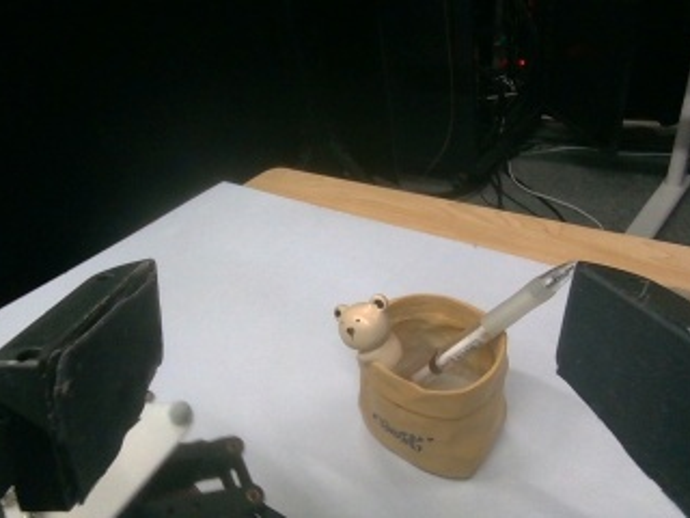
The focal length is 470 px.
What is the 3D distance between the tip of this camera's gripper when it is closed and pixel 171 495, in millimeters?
124

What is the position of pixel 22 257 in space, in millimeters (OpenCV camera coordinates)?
(-685, -2, 945)

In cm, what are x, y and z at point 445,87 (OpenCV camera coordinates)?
(31.9, -55.0, 152.6)

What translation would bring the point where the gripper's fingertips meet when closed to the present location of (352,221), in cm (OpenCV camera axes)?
(0.7, -4.8, 40.7)

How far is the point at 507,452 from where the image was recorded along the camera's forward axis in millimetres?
275

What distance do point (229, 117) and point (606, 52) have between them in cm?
121.0

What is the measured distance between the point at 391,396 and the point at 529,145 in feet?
6.55

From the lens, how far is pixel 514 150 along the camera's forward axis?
1.94m

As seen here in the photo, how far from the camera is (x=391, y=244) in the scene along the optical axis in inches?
18.49

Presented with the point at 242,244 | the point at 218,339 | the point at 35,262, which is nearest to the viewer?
the point at 218,339

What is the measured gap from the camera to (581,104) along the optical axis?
1746 millimetres

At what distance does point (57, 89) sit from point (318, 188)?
0.69 meters

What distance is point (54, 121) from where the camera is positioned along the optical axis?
95.0 centimetres

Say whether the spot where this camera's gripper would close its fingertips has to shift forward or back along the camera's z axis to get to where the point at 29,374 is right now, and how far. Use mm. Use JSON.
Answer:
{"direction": "back", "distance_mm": 57}

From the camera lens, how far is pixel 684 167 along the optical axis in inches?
59.00

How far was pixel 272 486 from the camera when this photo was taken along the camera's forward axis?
11.00 inches

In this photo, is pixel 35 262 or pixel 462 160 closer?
pixel 35 262

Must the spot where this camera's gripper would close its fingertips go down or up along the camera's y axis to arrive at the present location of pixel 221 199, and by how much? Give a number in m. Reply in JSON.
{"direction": "up", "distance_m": 0.087}

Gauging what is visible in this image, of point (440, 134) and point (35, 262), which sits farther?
point (440, 134)

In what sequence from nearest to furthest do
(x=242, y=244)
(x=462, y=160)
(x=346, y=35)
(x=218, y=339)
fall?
(x=218, y=339)
(x=242, y=244)
(x=346, y=35)
(x=462, y=160)

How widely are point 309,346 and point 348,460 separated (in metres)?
0.11

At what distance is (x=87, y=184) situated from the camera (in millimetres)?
1028

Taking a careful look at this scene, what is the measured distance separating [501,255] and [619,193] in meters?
1.43

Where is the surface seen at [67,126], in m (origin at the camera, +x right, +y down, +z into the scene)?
(-0.602, -0.288, 0.973)

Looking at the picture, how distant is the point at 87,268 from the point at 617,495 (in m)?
0.54

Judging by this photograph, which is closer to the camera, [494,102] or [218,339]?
[218,339]

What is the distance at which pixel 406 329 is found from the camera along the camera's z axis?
28.9 centimetres
